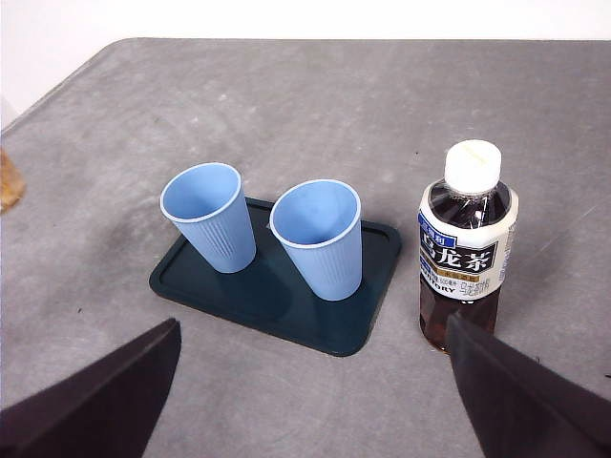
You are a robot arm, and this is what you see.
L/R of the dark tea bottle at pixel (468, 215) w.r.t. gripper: right
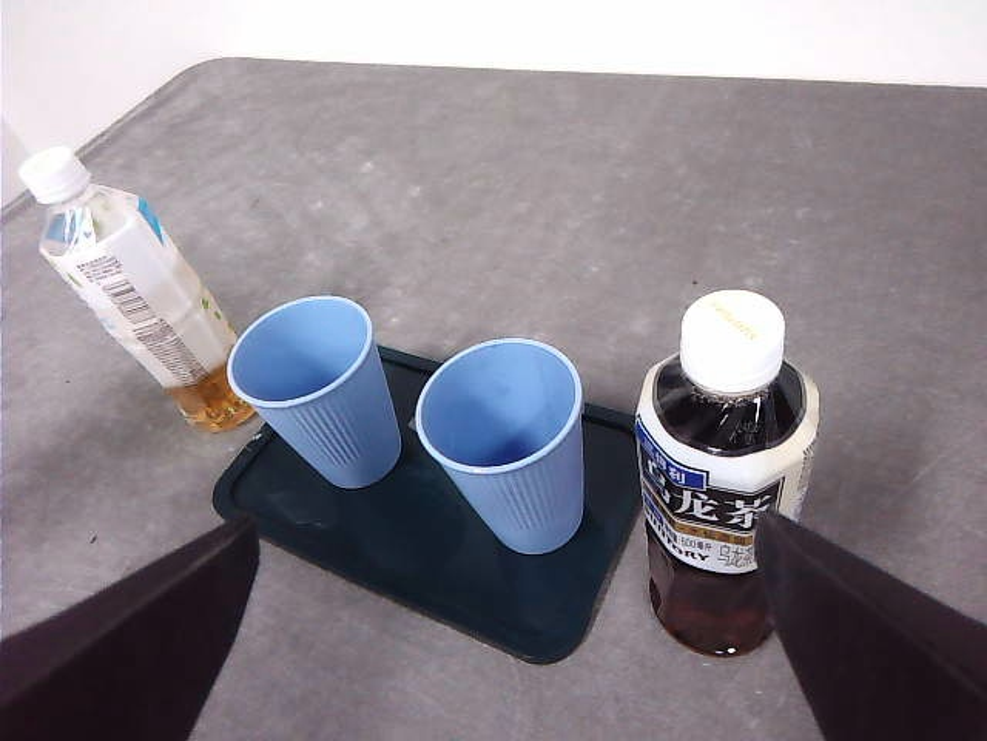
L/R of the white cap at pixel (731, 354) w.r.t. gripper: right
